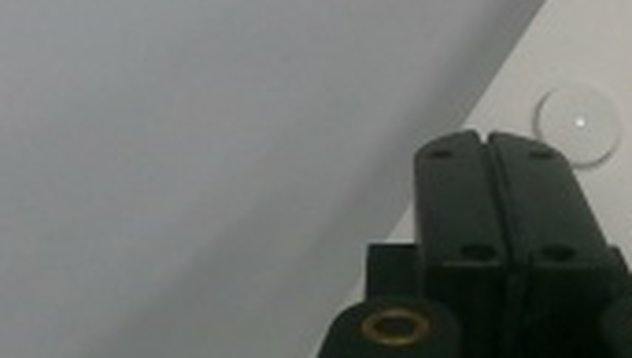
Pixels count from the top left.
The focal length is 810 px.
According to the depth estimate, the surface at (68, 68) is 179 mm from the camera.
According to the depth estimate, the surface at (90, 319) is 164 mm from the camera.
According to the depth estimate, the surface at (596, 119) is 136 mm from the camera.
